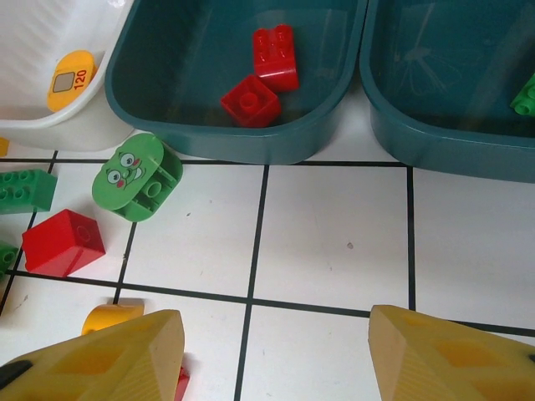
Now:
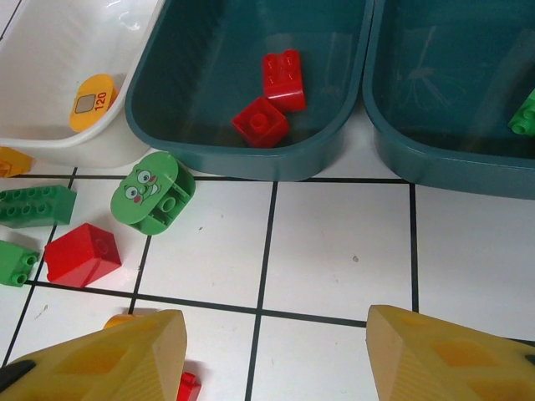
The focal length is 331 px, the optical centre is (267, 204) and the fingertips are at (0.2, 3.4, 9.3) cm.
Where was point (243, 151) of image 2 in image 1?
[233, 131]
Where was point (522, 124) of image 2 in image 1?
[526, 103]
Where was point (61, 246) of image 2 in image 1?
[39, 233]
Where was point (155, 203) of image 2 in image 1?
[139, 187]
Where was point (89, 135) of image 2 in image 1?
[66, 115]
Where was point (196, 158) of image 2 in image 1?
[183, 140]
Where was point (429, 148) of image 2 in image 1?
[429, 127]
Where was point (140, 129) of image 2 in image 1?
[122, 108]
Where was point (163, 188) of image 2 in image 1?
[147, 172]
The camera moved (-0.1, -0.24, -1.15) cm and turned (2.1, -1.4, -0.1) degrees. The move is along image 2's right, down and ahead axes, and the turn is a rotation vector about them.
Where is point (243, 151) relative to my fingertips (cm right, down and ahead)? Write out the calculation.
In image 1: (233, 131)
Lens distortion: small
With the camera's turn undone = (233, 131) rotated by (-2.1, 1.4, 0.1) degrees = (241, 144)
Disparity in y = 144 - 151 = -7 px, too small to triangulate
Depth ≈ 20.1 cm
Right of the camera = (x - centre x) * depth / focal length = (243 - 267) * 20.1 / 331 = -1.5 cm
Down from the camera = (y - centre y) * depth / focal length = (151 - 204) * 20.1 / 331 = -3.2 cm
Offset = (right, down, depth) - fingertips = (-1.5, -3.2, 20.1) - (0.2, 3.4, 9.3) = (-1.7, -6.6, 10.8) cm
Would closing now pinch that exact spot? no
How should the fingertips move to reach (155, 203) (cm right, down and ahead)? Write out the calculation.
In image 1: (139, 187)
Lens distortion: small
With the camera's turn undone = (139, 187) rotated by (-2.1, 1.4, 0.1) degrees = (148, 199)
Disparity in x = 148 - 155 = -7 px, too small to triangulate
Depth ≈ 24.0 cm
Right of the camera = (x - centre x) * depth / focal length = (155 - 267) * 24.0 / 331 = -8.1 cm
Down from the camera = (y - centre y) * depth / focal length = (203 - 204) * 24.0 / 331 = -0.1 cm
Offset = (right, down, depth) - fingertips = (-8.1, -0.1, 24.0) - (0.2, 3.4, 9.3) = (-8.3, -3.5, 14.7) cm
Would closing now pinch that exact spot? no
